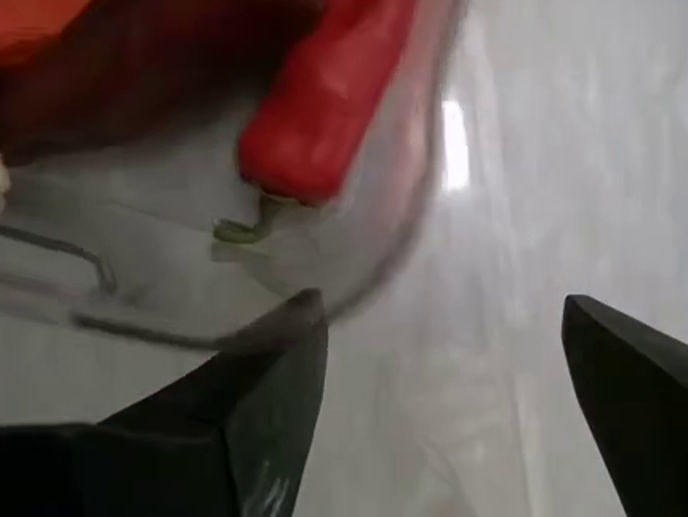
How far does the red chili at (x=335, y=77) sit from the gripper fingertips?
The gap is 82 millimeters.

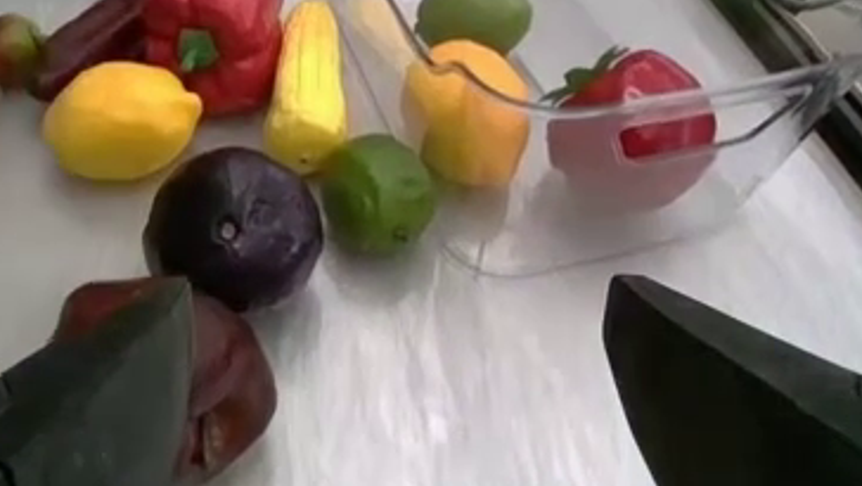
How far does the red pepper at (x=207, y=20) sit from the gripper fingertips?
The gap is 296 millimeters.

